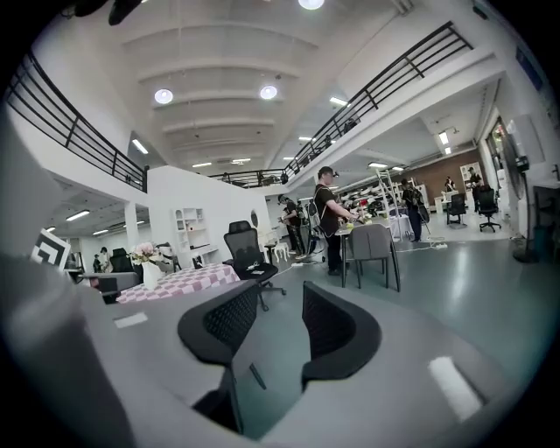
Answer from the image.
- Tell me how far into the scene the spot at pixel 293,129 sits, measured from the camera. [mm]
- 4672 mm
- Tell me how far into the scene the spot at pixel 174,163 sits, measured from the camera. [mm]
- 5226 mm
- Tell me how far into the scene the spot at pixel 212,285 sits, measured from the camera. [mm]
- 846 mm
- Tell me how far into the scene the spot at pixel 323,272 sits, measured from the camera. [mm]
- 2126 mm
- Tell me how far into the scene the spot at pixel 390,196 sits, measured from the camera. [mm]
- 2714 mm
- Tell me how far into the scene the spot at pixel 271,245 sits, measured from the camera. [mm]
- 1829 mm
